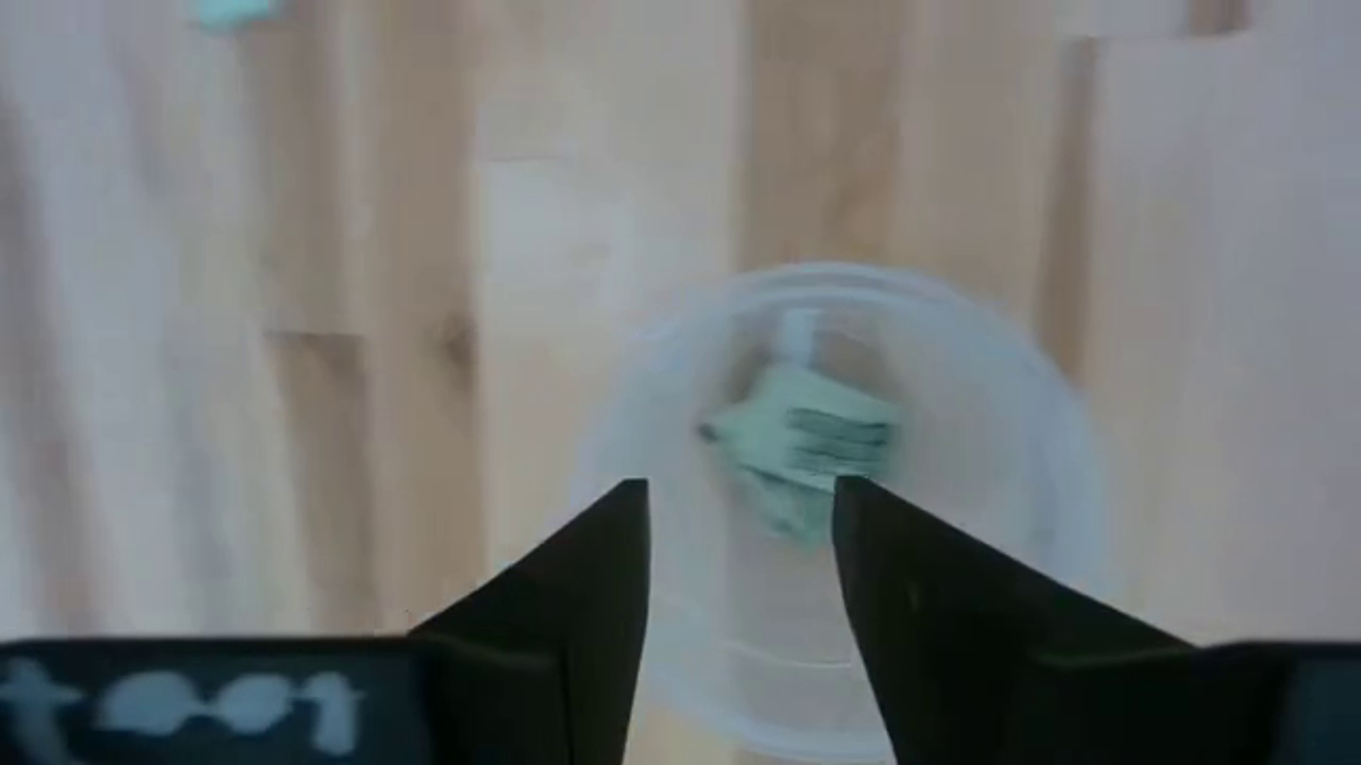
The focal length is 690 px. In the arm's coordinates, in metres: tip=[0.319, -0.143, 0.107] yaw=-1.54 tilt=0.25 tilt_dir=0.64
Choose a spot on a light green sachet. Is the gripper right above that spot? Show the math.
Light green sachet: at (798, 434)
Where the gripper would land: (768, 398)
Gap right in the picture: about 0.010 m
Gap up in the picture: about -0.011 m
Picture right, in the arm's axes = (cos(yaw), sin(yaw)) = (cos(-1.54), sin(-1.54)) = (0.031, -1.000)
Picture up, in the arm's axes = (-sin(yaw), cos(yaw)) = (1.000, 0.031)
Move = gap right * picture right + gap up * picture up = 0.010 * (0.031, -1.000) + (-0.011) * (1.000, 0.031) = (-0.011, -0.010) m
Goal = tip + move = (0.319, -0.143) + (-0.011, -0.010) = (0.308, -0.153) m
Length of the move = sqrt((-0.011)^2 + (-0.010)^2) = 0.015 m
Lined up (within 0.02 m)? 0.015 < 0.02, so yes
